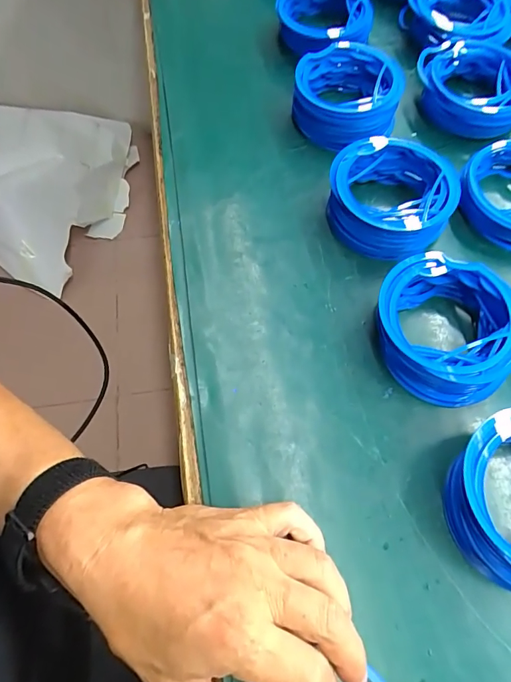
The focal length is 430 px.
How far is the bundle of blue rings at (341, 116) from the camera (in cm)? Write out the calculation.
Edges: (292, 96), (402, 96)
Real size ≈ 10.5 cm
Apparent size = 402 - 292 = 110 px
Distance from the camera = focal length × real size / apparent size = 430 × 10.5 / 110 = 41.0 cm
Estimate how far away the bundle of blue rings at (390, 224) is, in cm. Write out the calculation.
Edges: (327, 200), (459, 199)
Real size ≈ 11.2 cm
Apparent size = √((459 - 327)² + (200 - 199)²) = 132 px
Distance from the camera = focal length × real size / apparent size = 430 × 11.2 / 132 = 36.5 cm
